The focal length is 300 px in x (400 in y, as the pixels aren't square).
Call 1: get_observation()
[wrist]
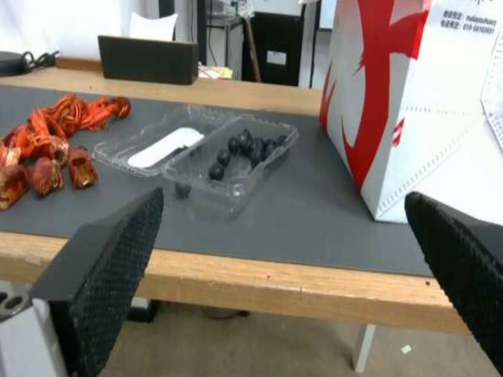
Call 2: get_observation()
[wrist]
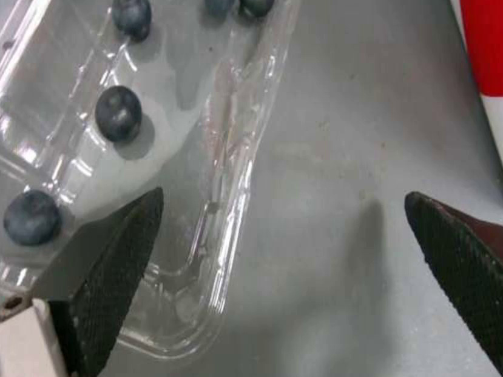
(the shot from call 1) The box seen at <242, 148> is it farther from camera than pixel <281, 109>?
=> no
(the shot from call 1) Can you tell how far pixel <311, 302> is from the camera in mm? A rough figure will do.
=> 243 mm
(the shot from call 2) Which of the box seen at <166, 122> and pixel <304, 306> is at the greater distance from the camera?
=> the box seen at <166, 122>
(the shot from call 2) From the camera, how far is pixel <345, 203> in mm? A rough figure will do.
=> 139 mm
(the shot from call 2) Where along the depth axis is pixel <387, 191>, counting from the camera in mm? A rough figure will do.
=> 141 mm
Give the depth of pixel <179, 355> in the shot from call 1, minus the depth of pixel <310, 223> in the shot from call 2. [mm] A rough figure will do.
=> 901 mm
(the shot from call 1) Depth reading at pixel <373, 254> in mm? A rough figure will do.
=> 281 mm
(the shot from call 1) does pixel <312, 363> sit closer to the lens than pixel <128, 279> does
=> no
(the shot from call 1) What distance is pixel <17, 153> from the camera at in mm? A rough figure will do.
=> 349 mm
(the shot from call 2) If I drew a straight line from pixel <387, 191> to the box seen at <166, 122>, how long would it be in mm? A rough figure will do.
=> 113 mm
